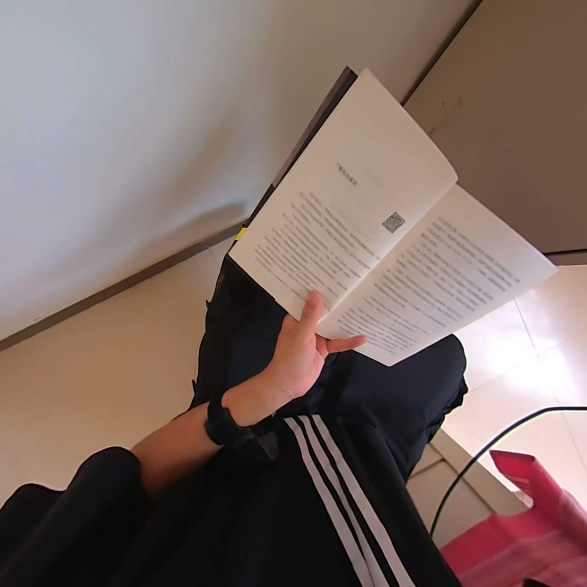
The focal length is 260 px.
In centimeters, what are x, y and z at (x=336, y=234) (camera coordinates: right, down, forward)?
(4.1, -5.6, 24.7)

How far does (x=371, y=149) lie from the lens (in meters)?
0.205

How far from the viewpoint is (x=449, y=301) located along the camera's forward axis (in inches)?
10.78

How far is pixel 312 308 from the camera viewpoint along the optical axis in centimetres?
28.9

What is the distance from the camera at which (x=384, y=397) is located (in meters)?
0.521

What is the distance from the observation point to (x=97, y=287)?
650 mm

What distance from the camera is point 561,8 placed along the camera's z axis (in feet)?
1.162

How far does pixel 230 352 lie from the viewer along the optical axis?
417 mm

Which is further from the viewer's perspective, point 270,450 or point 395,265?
point 270,450

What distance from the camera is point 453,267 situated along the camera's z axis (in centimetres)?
25.7

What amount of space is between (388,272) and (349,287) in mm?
43

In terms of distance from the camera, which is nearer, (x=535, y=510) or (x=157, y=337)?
(x=535, y=510)

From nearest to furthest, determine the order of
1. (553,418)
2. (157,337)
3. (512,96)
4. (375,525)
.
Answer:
(375,525) < (512,96) < (157,337) < (553,418)

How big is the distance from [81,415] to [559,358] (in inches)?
65.30

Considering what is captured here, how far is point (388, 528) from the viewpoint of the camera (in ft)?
0.749

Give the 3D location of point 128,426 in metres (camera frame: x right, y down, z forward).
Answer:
(-0.515, 0.416, 0.807)

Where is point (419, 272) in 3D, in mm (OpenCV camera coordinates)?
(130, -21, 266)

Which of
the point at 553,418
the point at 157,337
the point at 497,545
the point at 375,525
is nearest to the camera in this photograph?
the point at 375,525

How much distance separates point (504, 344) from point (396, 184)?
98.7 centimetres

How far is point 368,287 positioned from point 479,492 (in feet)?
2.300

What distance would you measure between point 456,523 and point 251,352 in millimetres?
703

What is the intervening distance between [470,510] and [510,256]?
2.330 feet

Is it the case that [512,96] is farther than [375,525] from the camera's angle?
Yes
